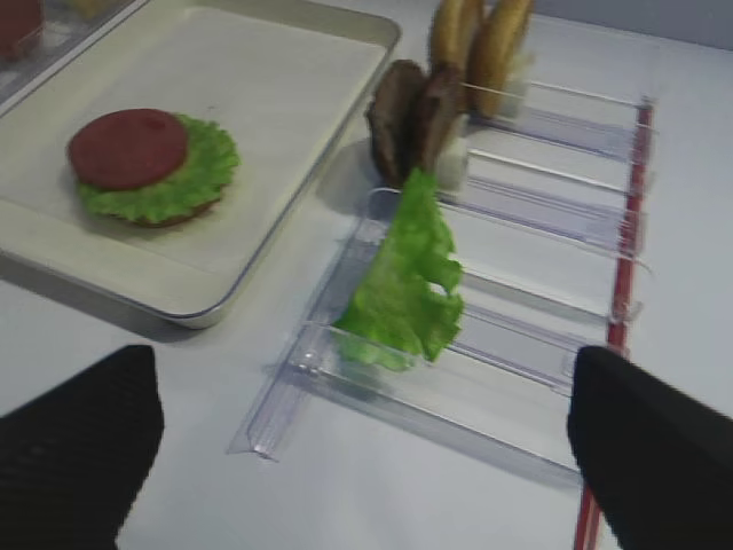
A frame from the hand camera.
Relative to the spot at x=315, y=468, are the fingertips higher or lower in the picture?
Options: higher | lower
higher

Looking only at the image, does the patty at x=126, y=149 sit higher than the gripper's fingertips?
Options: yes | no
yes

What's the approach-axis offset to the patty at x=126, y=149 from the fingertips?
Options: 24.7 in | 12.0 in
12.0 in

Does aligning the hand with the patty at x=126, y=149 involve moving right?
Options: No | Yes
No

